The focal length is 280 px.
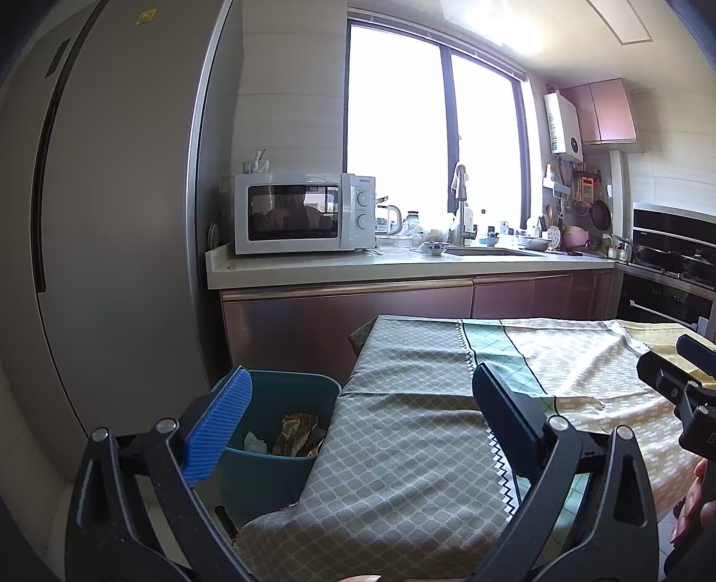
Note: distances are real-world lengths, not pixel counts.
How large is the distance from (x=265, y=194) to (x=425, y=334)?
24.26 inches

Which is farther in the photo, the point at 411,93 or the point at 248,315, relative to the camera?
the point at 411,93

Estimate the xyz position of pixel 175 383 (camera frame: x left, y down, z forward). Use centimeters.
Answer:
(43.4, 22.0, 50.6)

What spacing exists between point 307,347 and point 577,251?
1.96 metres

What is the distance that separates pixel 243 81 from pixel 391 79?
0.82 metres

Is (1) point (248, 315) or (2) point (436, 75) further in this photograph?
(2) point (436, 75)

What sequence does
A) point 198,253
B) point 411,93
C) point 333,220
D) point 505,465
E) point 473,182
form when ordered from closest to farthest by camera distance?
point 505,465, point 198,253, point 333,220, point 411,93, point 473,182

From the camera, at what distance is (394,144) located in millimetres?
1340

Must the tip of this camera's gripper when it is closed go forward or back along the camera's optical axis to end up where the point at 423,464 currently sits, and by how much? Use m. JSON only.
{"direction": "forward", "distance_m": 0.066}

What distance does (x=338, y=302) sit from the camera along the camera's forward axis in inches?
26.87

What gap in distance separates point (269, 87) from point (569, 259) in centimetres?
164.2

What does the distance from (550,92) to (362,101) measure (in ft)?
5.63

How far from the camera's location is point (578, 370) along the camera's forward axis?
1.002ft

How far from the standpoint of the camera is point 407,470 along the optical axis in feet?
0.62

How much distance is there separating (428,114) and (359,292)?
1295 mm

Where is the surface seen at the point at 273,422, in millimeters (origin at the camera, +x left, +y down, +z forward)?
(156, 237, 428)

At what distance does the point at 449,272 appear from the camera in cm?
77.4

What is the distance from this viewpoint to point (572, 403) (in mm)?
240

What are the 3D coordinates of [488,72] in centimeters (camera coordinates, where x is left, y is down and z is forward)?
(-94.7, -160.9, 141.2)

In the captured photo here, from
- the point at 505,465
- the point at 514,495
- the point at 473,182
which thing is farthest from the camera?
the point at 473,182

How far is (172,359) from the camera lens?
49.6cm

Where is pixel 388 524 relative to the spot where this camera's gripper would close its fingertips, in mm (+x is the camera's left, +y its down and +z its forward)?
(-19, 130, 9)

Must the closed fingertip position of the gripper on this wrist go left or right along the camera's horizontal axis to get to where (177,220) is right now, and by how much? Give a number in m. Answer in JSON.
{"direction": "left", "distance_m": 0.365}

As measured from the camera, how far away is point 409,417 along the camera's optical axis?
25.8 centimetres

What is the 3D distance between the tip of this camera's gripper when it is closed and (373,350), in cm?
28.0

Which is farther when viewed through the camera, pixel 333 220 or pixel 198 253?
pixel 333 220

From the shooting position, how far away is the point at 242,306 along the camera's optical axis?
2.012 feet
